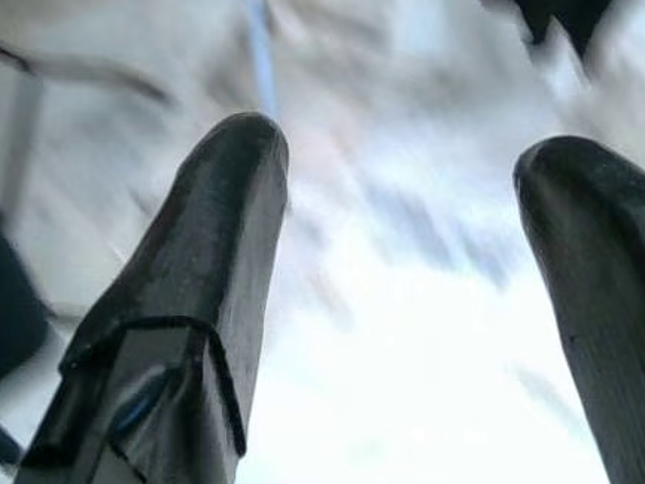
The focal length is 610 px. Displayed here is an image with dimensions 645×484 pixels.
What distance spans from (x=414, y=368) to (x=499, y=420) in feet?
0.413

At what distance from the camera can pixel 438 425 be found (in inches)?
31.04

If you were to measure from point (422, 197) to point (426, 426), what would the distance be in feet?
1.164

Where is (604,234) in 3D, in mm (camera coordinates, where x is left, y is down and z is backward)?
(-34, -1, -72)

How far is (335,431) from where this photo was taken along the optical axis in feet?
2.593

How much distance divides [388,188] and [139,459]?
0.921m

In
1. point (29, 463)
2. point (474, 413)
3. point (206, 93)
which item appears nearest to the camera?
point (29, 463)

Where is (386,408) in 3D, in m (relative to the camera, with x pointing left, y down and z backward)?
(-0.085, 0.218, -0.802)

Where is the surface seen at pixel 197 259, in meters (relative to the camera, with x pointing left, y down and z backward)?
(0.013, 0.002, -0.064)

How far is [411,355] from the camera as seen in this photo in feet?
2.742

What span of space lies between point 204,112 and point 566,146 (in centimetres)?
102.2

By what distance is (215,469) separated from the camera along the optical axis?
0.073 meters

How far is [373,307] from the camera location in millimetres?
871

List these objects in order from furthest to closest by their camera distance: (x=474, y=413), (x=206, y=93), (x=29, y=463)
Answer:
(x=206, y=93) → (x=474, y=413) → (x=29, y=463)

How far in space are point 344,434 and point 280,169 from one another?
735 mm

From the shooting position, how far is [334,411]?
80.2 centimetres

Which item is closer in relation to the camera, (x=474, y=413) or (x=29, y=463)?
(x=29, y=463)

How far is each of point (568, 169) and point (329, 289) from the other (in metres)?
0.804

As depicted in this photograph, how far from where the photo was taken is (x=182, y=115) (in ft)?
3.475

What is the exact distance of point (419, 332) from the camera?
2.791 feet

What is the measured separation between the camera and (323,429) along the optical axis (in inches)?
31.14

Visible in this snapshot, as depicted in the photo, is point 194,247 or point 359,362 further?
point 359,362
